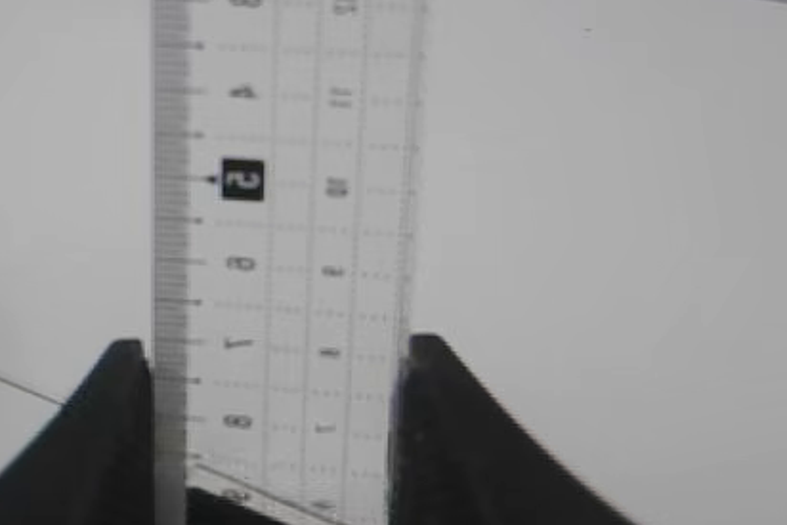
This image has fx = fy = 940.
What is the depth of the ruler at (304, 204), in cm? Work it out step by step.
Physical size ≈ 2.9 cm
Opposite edges: (155, 204), (413, 204)
Apparent size = 413 - 155 = 258 px
Distance from the camera = focal length × physical size / apparent size = 940 × 2.9 / 258 = 10.6 cm
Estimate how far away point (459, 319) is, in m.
0.35
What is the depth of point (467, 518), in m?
0.08
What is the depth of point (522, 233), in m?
0.41
